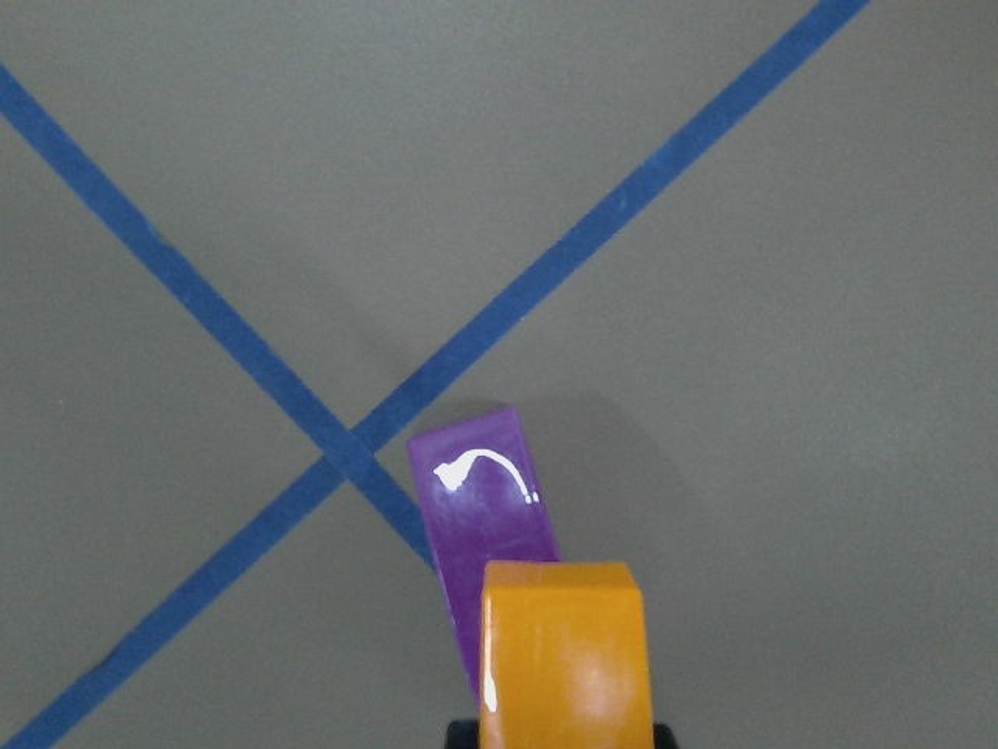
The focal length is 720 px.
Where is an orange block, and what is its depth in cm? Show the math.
Position in the image: (566, 685)
Endpoints: (482, 655), (646, 655)
Size in the image = 646 - 482 = 164 px
Actual size ≈ 3.1 cm
Distance from the camera = focal length * actual size / size in the image = 720 * 3.1 / 164 = 13.6 cm
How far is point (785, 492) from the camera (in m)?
0.21
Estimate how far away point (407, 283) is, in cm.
20.9
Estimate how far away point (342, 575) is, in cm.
21.2
